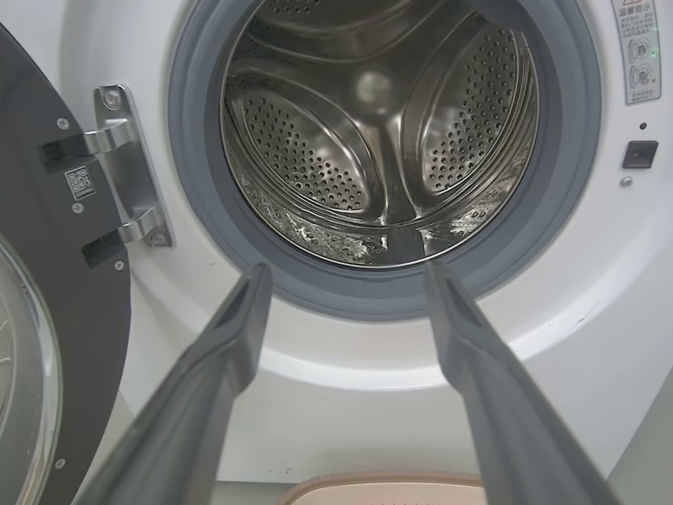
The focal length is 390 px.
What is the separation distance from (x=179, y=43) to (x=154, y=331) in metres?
0.276

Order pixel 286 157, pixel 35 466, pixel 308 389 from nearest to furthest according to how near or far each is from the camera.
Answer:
1. pixel 35 466
2. pixel 308 389
3. pixel 286 157

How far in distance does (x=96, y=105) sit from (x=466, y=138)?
60.2cm

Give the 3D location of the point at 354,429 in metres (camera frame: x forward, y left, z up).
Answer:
(0.472, -0.022, -0.215)

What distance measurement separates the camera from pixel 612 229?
1.083 ft

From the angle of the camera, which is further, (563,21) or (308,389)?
(308,389)

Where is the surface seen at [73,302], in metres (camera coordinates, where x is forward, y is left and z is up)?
(0.291, 0.193, -0.037)

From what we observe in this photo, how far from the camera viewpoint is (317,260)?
471 millimetres

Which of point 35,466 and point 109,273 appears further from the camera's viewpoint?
point 109,273

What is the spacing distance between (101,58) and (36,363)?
22.5 centimetres

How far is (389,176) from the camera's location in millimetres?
792

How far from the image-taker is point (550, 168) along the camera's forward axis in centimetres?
31.7

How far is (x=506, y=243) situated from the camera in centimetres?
35.8

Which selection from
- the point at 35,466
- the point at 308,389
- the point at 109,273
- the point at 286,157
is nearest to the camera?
the point at 35,466

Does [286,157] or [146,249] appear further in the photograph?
[286,157]

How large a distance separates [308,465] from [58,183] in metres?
0.442

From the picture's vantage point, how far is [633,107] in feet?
0.913

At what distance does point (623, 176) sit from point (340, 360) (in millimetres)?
326

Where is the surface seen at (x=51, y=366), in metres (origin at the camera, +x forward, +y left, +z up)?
(0.206, 0.149, -0.060)

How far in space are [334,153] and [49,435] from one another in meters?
0.655

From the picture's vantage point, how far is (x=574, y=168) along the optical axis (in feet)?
0.999

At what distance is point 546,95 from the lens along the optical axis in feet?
0.986

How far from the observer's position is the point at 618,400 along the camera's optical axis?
0.413m
